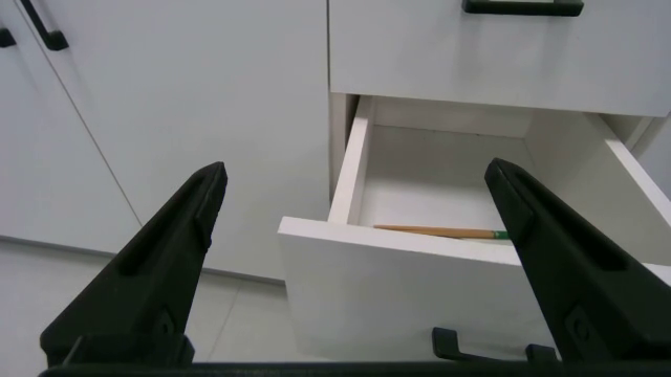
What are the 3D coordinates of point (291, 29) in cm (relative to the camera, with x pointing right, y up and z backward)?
(-4.7, 16.8, -36.3)

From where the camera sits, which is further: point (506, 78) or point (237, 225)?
point (237, 225)

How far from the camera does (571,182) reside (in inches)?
18.34

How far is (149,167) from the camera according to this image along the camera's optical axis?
53.0 centimetres

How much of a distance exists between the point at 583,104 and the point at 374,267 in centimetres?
30.1

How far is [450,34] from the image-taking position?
0.343 m

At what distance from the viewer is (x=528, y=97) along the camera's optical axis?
37.1 cm

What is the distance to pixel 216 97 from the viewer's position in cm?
43.1

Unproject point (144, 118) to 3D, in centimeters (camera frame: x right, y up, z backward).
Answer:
(-26.8, 9.7, -47.3)

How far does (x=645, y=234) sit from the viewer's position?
33.8cm

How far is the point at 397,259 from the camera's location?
25.5 cm

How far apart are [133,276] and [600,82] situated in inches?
17.34

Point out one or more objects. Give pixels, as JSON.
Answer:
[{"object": "chopsticks", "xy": [440, 230]}]

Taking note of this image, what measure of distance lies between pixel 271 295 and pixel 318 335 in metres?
0.801

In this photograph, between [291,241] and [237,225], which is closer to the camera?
[291,241]

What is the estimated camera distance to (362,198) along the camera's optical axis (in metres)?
0.517

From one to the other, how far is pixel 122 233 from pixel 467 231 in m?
0.628

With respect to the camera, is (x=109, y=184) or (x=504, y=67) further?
(x=109, y=184)
